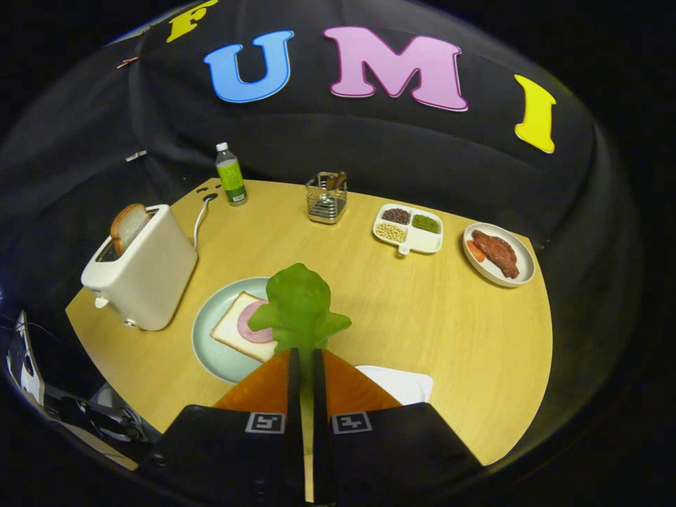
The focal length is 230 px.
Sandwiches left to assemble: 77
Q: Measure the toasted slice at (x=127, y=227) to the wooden table at (x=451, y=331), straight line.
A: 56.5 cm
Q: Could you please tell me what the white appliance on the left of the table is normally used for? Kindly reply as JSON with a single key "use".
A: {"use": "toasting slices of bread"}
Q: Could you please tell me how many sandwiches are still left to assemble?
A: There are 77 sandwiches left to assemble.
Q: How far are the pale green plate at (x=207, y=349) and pixel (x=192, y=157) from each other?
A: 87.5 cm
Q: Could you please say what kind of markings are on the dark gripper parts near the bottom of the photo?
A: Black-and-white square markers
Q: Estimate the distance from the camera to the toasted slice at (x=127, y=227).
A: 25.5 cm
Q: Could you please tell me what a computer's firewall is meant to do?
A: Block unwanted network traffic
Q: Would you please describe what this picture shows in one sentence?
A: A gripper holds a green leafy item over a wooden-looking table set with a toaster, a bottle, a sandwich on a plate and other dishes of food, with colourful letters on a black cloth behind.
